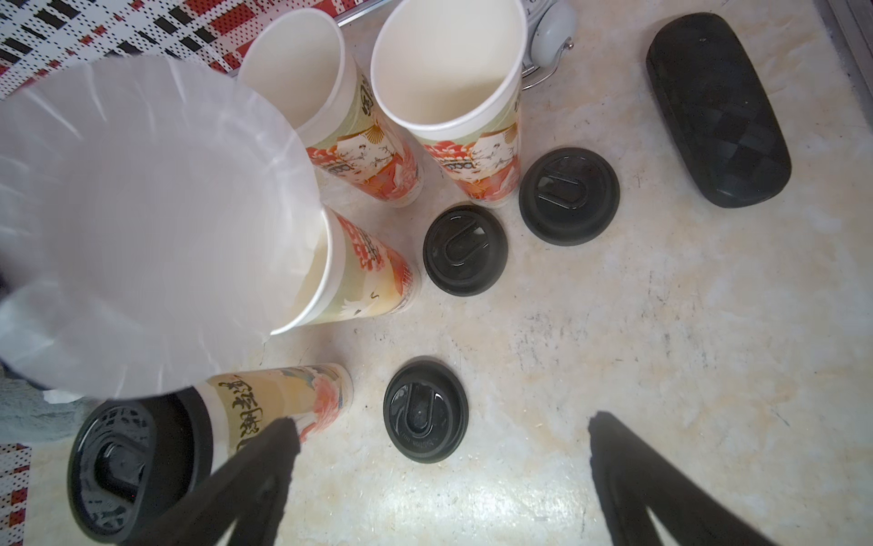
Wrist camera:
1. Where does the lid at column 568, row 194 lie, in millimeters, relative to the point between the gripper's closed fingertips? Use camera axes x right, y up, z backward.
(119, 115, -189)
